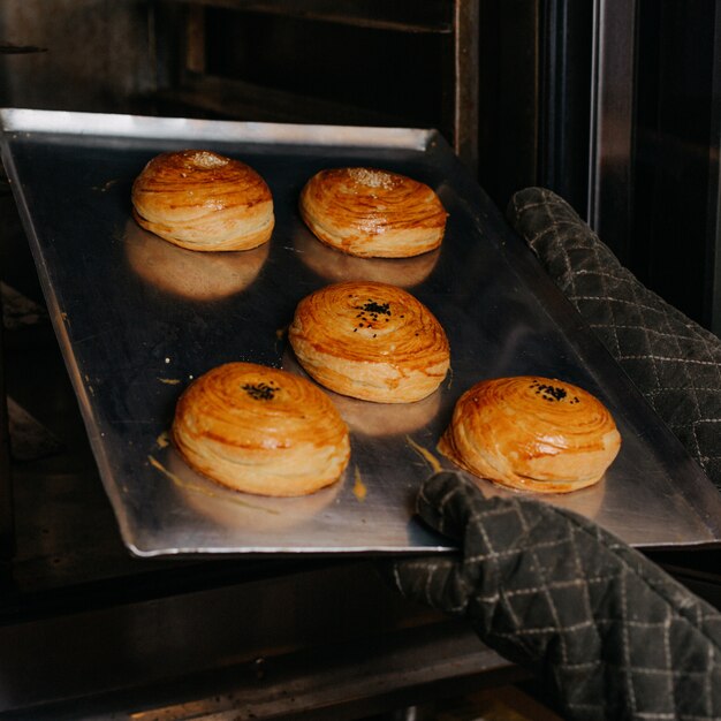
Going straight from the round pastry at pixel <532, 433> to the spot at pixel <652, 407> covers 14.1 centimetres.
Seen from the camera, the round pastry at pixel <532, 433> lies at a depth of 93.2 centimetres.
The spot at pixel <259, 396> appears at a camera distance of 90.1 centimetres.
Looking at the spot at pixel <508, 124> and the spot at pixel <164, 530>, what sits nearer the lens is the spot at pixel <164, 530>.
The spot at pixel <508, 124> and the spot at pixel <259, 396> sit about 40.7 centimetres from each other.
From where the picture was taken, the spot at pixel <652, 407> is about 103.7 centimetres away.
